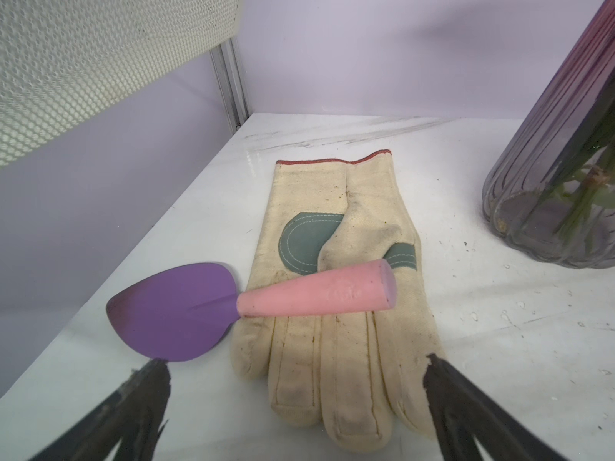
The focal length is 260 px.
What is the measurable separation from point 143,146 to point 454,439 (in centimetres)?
35.3

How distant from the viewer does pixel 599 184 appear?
0.152 metres

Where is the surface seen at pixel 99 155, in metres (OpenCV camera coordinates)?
(-0.206, -0.070, 0.251)

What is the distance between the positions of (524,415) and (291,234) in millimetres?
179

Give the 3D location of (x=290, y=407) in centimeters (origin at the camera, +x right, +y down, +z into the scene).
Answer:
(-1.0, 8.9, 14.0)

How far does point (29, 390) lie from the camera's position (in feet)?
0.571

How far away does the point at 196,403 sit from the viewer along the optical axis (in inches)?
6.26

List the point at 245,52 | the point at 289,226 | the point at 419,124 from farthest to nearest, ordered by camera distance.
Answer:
the point at 245,52 → the point at 419,124 → the point at 289,226

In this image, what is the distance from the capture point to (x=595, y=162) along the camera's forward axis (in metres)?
0.149

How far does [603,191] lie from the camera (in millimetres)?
152

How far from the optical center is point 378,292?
5.19 inches

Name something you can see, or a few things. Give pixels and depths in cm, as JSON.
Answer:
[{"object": "cream work glove", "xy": [337, 247], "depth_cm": 20.2}, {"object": "pink handle", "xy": [315, 292], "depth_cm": 15.4}]

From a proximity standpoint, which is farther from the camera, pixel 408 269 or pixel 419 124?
pixel 419 124

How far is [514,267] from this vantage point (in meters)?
0.197

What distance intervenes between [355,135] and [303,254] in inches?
8.23

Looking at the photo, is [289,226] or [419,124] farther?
[419,124]

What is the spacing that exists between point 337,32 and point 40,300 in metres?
0.438

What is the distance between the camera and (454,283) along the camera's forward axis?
194mm
